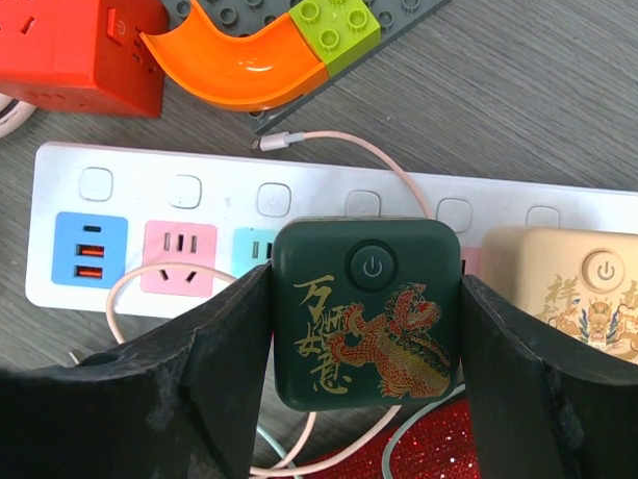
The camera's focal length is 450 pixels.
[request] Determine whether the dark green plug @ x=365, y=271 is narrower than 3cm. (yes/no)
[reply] no
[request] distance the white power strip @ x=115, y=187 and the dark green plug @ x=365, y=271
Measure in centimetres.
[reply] 14.6
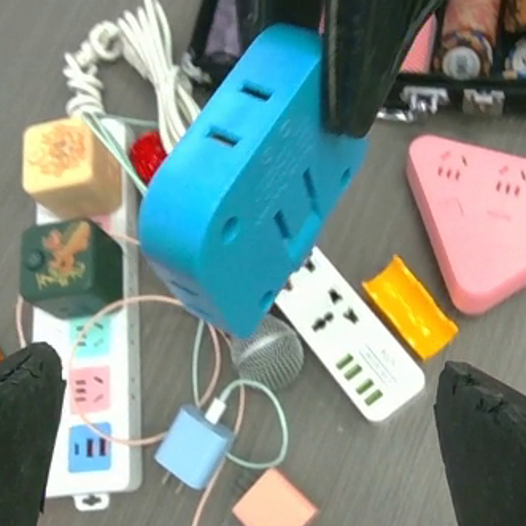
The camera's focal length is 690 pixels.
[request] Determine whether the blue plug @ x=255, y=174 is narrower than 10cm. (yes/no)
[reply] yes
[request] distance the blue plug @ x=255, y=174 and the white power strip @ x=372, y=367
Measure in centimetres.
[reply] 34.4
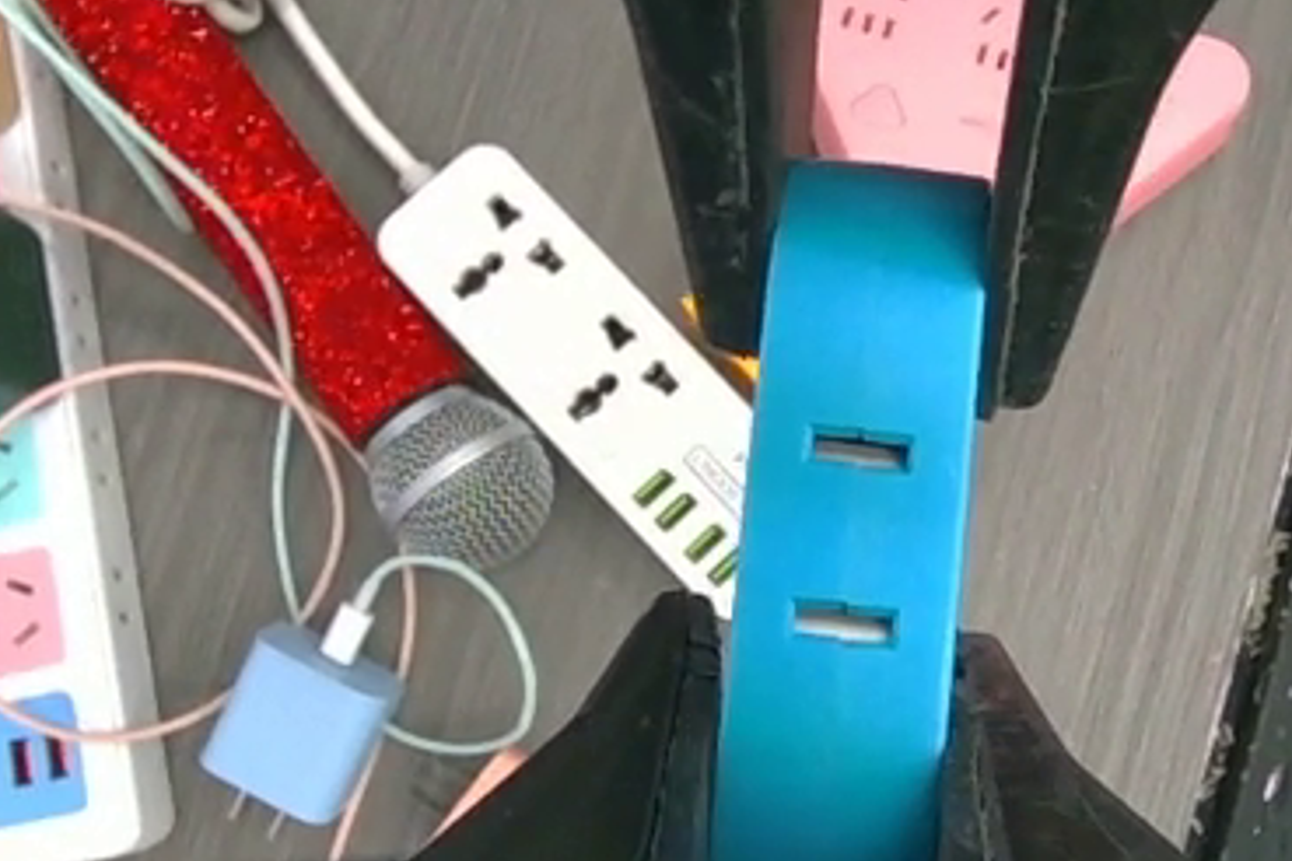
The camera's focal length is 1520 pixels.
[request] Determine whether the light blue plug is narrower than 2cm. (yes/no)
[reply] no
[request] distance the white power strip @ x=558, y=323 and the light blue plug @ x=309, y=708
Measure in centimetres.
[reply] 13.0
